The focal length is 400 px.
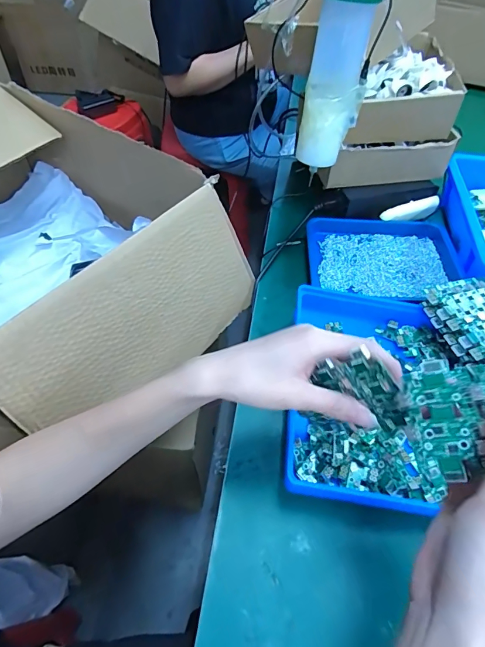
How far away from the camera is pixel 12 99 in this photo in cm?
63.8

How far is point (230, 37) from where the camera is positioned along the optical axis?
1.123 metres

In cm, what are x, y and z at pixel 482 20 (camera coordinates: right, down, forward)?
(59.3, -74.8, 93.8)

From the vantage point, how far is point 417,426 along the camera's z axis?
9.48 inches

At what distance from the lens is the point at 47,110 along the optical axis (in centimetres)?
62.1

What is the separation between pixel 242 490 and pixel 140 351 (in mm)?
188

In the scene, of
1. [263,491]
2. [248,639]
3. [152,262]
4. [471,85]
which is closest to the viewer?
[248,639]

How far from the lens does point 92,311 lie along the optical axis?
41.3 cm

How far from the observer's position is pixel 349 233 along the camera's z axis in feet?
2.062

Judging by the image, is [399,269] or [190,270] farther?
[399,269]

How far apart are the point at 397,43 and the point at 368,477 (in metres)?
0.561

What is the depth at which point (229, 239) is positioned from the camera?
20.93 inches

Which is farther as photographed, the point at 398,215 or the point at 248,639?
the point at 398,215

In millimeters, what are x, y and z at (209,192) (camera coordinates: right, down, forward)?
(-42, -168, 500)

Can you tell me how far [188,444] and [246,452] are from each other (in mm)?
322

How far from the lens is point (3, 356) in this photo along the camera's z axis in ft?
1.189

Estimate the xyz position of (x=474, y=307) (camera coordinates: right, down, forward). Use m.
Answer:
(0.269, -0.019, 0.459)

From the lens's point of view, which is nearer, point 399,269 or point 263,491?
point 263,491

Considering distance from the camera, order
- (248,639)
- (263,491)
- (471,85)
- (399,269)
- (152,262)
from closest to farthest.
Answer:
1. (248,639)
2. (263,491)
3. (152,262)
4. (399,269)
5. (471,85)

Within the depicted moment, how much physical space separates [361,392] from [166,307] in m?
0.269

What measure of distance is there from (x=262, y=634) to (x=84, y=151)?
0.737 metres

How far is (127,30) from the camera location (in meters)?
1.382

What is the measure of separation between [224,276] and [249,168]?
2.590 feet
